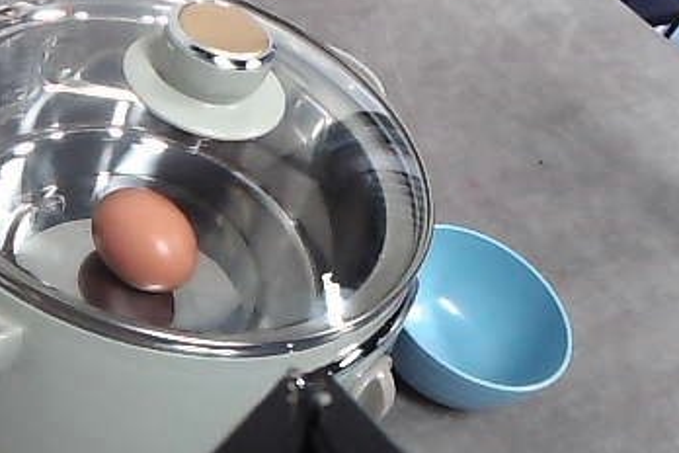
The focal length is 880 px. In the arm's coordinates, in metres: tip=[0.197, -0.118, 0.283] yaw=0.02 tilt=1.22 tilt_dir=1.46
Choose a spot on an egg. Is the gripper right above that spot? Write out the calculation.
Egg: at (145, 239)
Going straight down, the gripper lands: below the image
Error right in the image ≈ -0.016 m
Error up in the image ≈ 0.223 m
Image right, in the arm's axes = (cos(yaw), sin(yaw)) = (cos(0.02), sin(0.02)) = (1.000, 0.020)
Image up, in the arm's axes = (-sin(yaw), cos(yaw)) = (-0.020, 1.000)
Move = error right · image right + error up · image up = -0.016 · (1.000, 0.020) + 0.223 · (-0.020, 1.000) = (-0.020, 0.223) m
Goal = tip + move = (0.197, -0.118) + (-0.020, 0.223) = (0.177, 0.105) m
Distance to move = √((-0.020)² + 0.223²) = 0.224 m
Lined up (within 0.02 m)? 0.224 ≥ 0.02, so no
